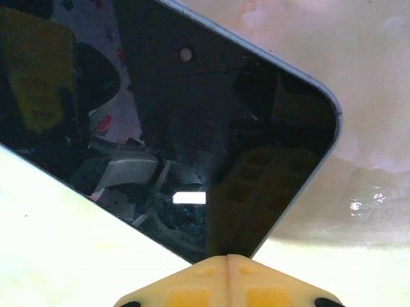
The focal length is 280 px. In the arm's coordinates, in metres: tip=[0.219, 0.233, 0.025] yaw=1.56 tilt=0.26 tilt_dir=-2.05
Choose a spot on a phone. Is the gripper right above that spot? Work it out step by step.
Phone: at (205, 128)
Where the gripper would land: (232, 252)
Gap right in the picture: about -0.007 m
Gap up in the picture: about 0.044 m
Picture right, in the arm's axes = (cos(yaw), sin(yaw)) = (cos(1.56), sin(1.56)) = (0.011, 1.000)
Picture up, in the arm's axes = (-sin(yaw), cos(yaw)) = (-1.000, 0.011)
Move = gap right * picture right + gap up * picture up = -0.007 * (0.011, 1.000) + 0.044 * (-1.000, 0.011) = (-0.044, -0.007) m
Target = tip + move = (0.219, 0.233) + (-0.044, -0.007) = (0.175, 0.226) m
Length of the move = sqrt((-0.044)^2 + (-0.007)^2) = 0.045 m
Lined up (within 0.02 m)? 0.045 >= 0.02, so no
